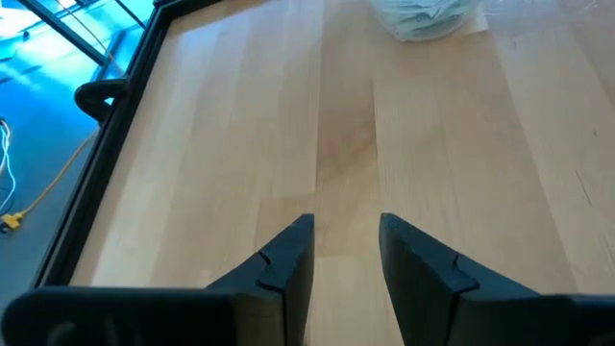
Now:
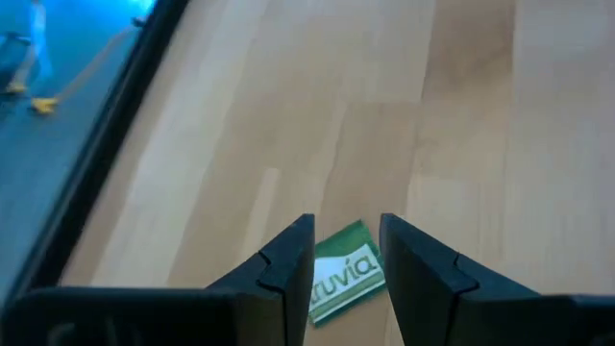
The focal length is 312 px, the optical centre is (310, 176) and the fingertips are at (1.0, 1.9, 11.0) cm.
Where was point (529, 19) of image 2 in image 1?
[385, 109]
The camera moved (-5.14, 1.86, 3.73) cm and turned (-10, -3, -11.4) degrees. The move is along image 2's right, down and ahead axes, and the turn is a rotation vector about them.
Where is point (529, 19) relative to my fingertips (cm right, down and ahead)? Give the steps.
In image 1: (385, 109)
Lens distortion: small
Without the rotation = (385, 109) rotated by (10, 3, 11.4) degrees = (425, 67)
Parallax in x = 425 − 529 = -104 px
Pixels from centre = 425 − 310 = 115 px
Depth = (focal length × move right − pixels from centre × move ahead) ÷ parallax = (312 × (-5.14) − 115 × 3.73) ÷ (-104) = (-1603.68 − 428.95) ÷ (-104) = -2032.63 ÷ (-104) = 19.5 cm
Right of the camera ≈ 13.9 cm
Down from the camera ≈ -9.9 cm
Offset = (right, down, depth) − fingertips = (13.9, -9.9, 19.5) − (1.0, 1.9, 11.0) = (12.9, -11.8, 8.5) cm
If I closed now, would that point be between the fingertips? no
